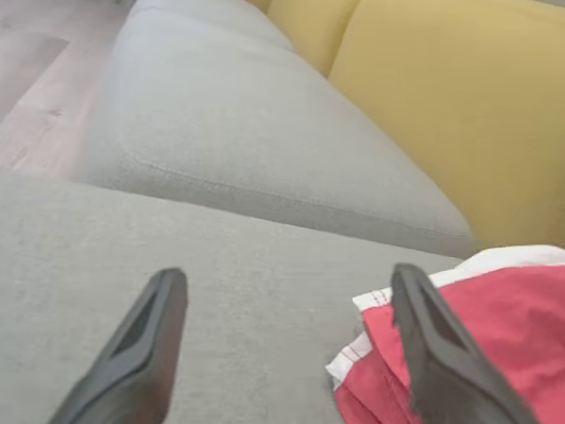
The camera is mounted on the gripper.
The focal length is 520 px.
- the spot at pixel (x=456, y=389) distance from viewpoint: 3.0 inches
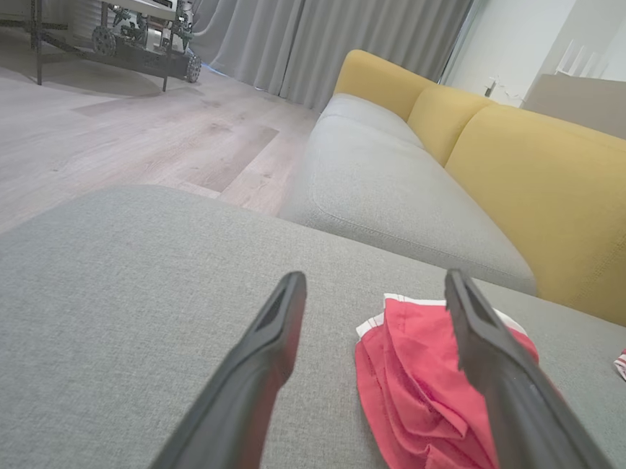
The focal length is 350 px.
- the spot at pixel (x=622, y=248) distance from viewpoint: 23.9 inches
